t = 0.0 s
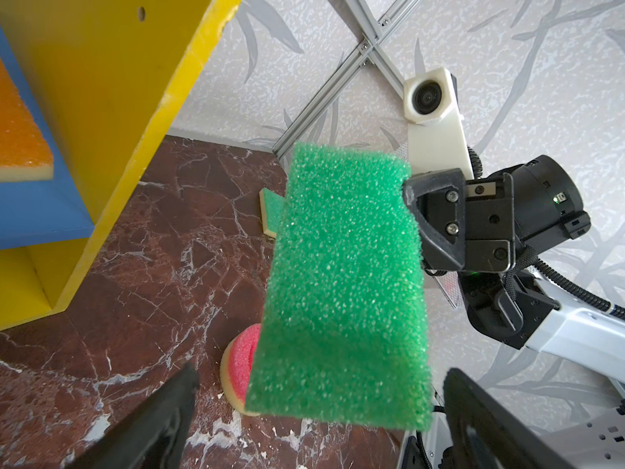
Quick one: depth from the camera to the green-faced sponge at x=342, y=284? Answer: 4.2in
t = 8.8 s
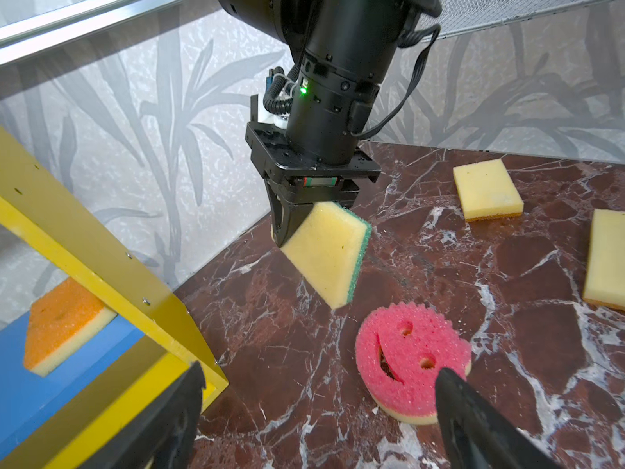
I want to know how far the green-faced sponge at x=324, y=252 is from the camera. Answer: 8.2in
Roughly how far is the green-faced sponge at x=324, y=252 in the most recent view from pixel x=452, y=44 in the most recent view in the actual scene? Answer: 20.2in
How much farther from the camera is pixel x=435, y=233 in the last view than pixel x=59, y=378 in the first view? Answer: 5.8in
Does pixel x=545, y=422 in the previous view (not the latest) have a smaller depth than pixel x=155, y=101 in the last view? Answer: No
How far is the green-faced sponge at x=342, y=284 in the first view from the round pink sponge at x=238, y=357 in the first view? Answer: 10.9in
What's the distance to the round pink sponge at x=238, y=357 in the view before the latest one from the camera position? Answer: 13.1in
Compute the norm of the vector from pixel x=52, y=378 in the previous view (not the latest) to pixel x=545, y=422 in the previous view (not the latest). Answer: 35.8in
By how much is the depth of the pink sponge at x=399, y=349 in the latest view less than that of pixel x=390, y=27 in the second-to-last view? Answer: 14.7in
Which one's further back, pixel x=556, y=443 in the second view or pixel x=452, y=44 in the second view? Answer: Pixel x=452, y=44 in the second view
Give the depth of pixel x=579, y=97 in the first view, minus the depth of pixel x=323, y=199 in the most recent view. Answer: 11.7in
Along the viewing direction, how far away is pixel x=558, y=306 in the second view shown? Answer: 10.4in
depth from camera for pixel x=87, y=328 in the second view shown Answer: 10.0in
